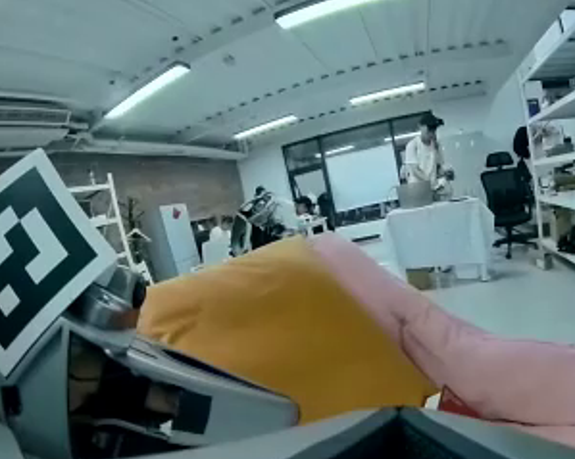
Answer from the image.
Between point [170, 106] and point [322, 137], the nearer to the camera turns out to be point [170, 106].
Between point [483, 360] and point [514, 106], the object deeper in the scene is point [514, 106].
From the lens, point [316, 79] is about 4.42 m away.
The camera sees point [350, 156] at a depth of 4.99 m.
Along the camera's viewing axis, point [450, 106] is 4.55 m out.
A string stretched from point [514, 106] to point [350, 156] would measure 3.19 m.
